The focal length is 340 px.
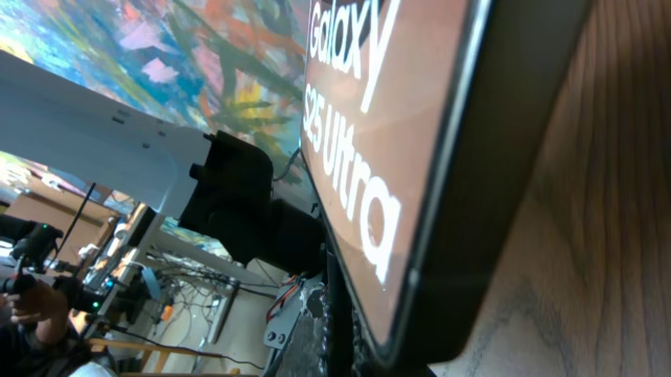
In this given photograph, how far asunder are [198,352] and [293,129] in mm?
1694

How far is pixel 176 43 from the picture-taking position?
101.4 cm

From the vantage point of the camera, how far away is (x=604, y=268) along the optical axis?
18.6 centimetres

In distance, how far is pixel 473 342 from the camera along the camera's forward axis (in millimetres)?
218

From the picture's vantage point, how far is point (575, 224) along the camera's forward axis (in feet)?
0.682

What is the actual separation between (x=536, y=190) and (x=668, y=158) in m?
0.069

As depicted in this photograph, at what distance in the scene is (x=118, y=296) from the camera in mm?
1205

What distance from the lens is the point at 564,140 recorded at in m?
0.241

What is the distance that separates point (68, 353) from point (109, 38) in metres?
1.017

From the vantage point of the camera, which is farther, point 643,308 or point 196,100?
point 196,100

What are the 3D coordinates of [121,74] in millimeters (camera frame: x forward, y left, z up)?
(1248, 782, 415)

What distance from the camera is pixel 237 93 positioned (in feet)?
3.766

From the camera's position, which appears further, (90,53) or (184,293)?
(184,293)

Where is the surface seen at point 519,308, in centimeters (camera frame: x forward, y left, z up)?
(20.8, -11.5, -7.5)

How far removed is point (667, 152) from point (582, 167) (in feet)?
0.132

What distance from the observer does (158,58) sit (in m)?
1.093

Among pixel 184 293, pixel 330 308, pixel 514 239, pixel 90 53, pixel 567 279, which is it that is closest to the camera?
pixel 330 308
